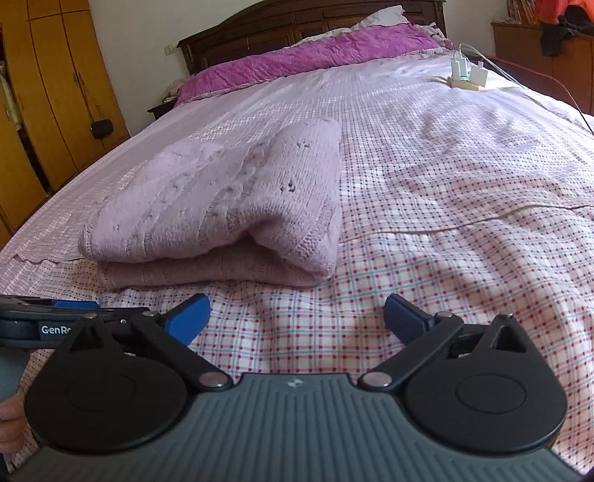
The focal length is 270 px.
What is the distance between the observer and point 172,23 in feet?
5.61

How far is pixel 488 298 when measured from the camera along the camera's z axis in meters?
0.14

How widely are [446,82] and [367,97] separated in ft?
1.23

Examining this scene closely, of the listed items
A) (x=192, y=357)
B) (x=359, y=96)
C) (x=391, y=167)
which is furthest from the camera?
(x=359, y=96)

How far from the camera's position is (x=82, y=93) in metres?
1.71

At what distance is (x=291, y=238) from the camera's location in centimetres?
16.1

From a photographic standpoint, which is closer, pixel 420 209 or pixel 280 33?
pixel 420 209

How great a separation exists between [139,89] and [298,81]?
1973 millimetres

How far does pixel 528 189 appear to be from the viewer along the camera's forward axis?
0.20 m

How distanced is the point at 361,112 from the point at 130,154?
769mm

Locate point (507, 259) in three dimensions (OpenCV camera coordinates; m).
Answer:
(0.143, 0.019, 0.150)

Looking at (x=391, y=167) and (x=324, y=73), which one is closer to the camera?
(x=391, y=167)

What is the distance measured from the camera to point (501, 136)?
33.7 centimetres

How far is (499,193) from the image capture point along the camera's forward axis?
0.690 ft

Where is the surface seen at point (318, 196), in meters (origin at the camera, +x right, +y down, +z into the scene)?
(0.013, -0.023, 0.180)

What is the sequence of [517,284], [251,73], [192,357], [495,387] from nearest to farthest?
[495,387] < [192,357] < [517,284] < [251,73]

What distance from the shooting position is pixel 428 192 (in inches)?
9.75

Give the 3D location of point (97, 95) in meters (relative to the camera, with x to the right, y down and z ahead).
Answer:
(-1.916, -1.311, 1.901)

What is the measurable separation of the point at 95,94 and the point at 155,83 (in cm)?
63.0

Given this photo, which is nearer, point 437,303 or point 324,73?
point 437,303

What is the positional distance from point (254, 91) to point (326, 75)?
1.182ft

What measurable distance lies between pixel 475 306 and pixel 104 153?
111.75 inches

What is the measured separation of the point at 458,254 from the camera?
174 millimetres
